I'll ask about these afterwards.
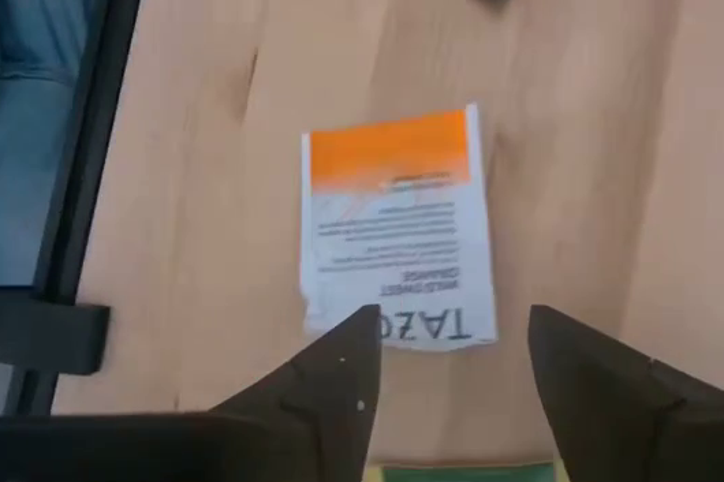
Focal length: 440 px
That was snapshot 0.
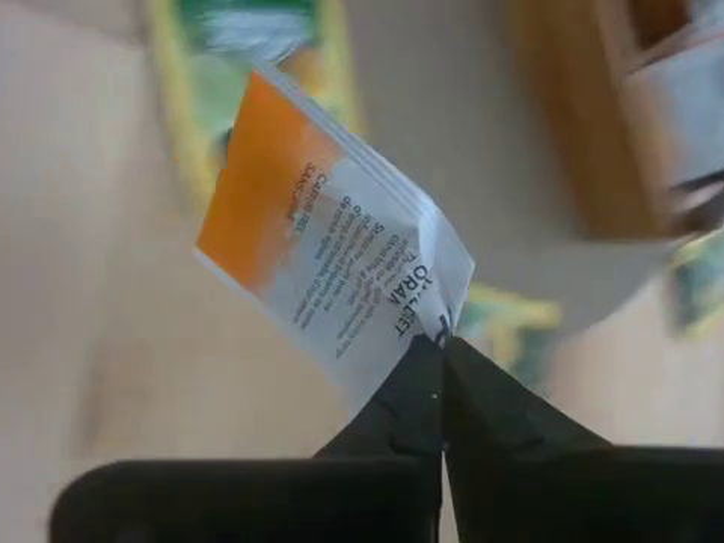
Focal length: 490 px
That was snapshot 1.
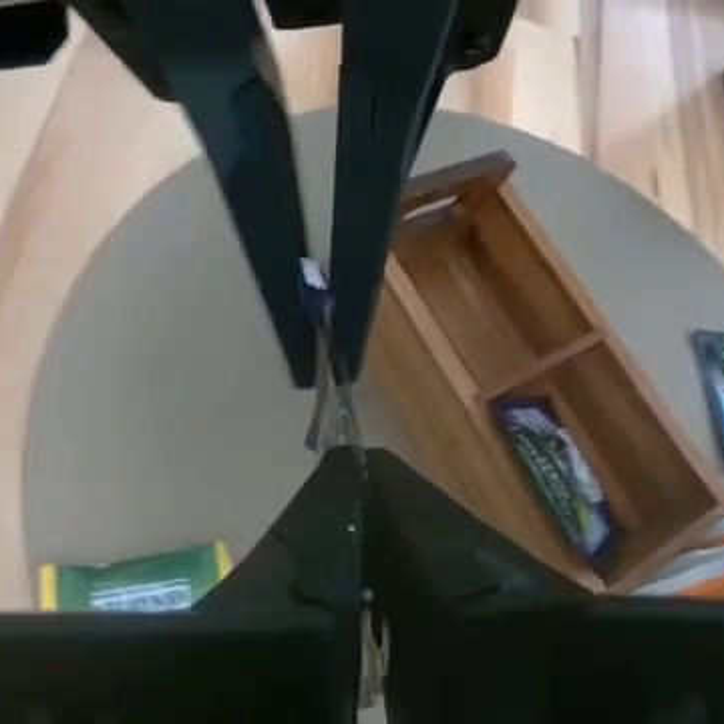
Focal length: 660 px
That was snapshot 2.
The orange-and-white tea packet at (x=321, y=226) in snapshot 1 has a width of 5.7 cm.
